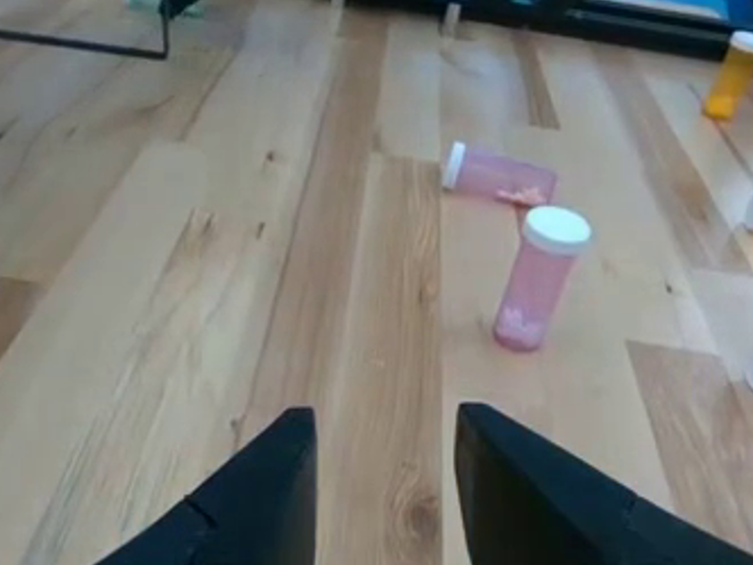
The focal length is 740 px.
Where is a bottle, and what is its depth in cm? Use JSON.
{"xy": [554, 228], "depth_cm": 29.7}
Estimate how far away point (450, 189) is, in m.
0.435
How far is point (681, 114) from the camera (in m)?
0.574
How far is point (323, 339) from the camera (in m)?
0.320
